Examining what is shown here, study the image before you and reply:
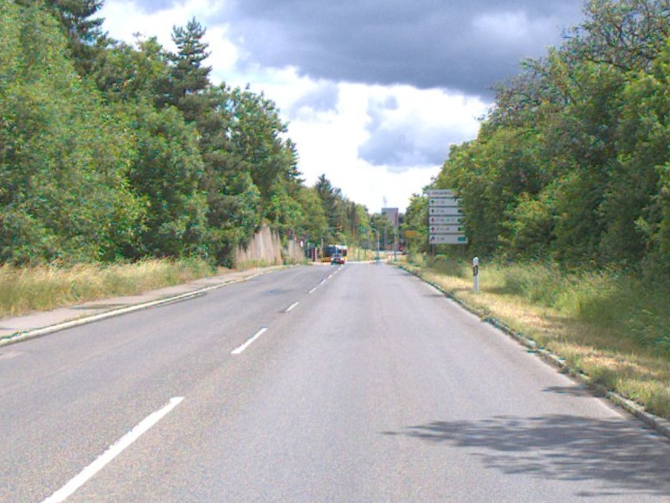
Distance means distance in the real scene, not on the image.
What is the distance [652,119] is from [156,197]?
32.8 meters

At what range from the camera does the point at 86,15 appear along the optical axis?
66587 mm

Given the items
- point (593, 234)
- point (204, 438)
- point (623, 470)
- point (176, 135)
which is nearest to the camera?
point (623, 470)

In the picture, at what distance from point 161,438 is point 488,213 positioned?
59527 millimetres

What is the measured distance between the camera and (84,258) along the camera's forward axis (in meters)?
43.5

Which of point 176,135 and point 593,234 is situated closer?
point 593,234

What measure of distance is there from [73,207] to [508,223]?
26.9 m

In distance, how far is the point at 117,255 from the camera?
53972 millimetres

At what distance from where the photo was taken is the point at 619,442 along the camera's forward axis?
11.4 metres

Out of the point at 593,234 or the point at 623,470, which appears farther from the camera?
the point at 593,234

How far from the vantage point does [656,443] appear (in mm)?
11235

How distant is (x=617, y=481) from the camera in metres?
9.53

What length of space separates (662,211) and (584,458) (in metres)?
19.5

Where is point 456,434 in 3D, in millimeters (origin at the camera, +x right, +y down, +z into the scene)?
(986, 1412, 11794)

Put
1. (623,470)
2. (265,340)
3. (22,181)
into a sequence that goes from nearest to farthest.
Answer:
(623,470) < (265,340) < (22,181)

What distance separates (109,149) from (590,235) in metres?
14.8

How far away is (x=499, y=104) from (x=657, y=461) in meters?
65.6

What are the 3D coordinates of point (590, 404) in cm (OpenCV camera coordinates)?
(248, 142, 1402)

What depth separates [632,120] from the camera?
3767cm

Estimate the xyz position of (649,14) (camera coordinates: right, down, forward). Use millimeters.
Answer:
(9752, -6967, 44550)

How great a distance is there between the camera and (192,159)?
212 feet

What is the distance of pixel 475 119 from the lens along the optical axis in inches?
3103

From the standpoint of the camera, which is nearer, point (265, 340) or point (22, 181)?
point (265, 340)
